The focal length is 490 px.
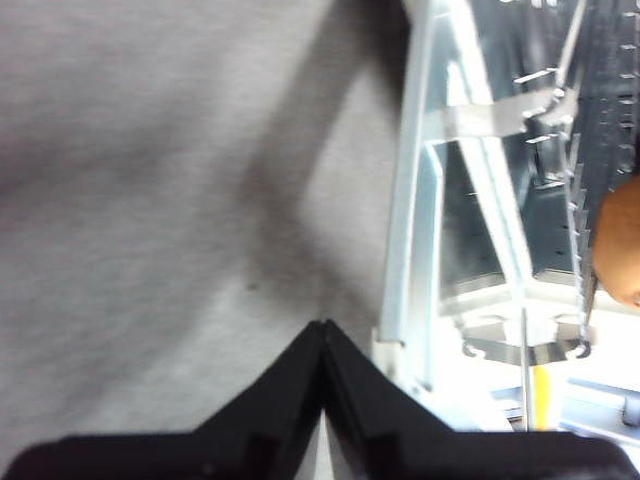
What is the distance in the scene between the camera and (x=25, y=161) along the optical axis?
0.120 metres

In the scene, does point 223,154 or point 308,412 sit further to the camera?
point 223,154

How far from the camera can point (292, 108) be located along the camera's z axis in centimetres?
20.4

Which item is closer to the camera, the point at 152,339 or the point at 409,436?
the point at 409,436

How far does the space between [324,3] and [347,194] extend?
8.7 centimetres

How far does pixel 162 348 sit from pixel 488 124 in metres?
0.153

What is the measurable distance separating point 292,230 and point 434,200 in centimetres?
6.1

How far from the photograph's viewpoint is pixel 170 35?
0.496ft

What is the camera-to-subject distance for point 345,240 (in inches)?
9.83

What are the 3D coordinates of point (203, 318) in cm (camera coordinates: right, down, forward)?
(-4.1, 2.8, 17.4)

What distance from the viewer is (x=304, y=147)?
0.214 meters

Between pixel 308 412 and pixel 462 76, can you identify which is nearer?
pixel 308 412

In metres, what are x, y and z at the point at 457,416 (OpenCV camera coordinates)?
(0.069, 0.089, 0.249)

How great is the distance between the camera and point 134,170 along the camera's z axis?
0.145 meters

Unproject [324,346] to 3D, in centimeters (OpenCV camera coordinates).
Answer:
(0.1, 2.4, 11.3)

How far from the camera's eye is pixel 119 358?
148 millimetres

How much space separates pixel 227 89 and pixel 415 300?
99 millimetres

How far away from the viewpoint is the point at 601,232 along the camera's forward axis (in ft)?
0.992

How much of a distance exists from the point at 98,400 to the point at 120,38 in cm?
10.3

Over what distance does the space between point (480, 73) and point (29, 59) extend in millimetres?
167

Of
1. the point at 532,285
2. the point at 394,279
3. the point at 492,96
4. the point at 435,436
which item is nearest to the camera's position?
the point at 435,436

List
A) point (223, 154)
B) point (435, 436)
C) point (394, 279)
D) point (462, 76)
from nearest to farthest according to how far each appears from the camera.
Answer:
point (435, 436) < point (394, 279) < point (223, 154) < point (462, 76)

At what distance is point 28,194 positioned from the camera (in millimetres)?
122
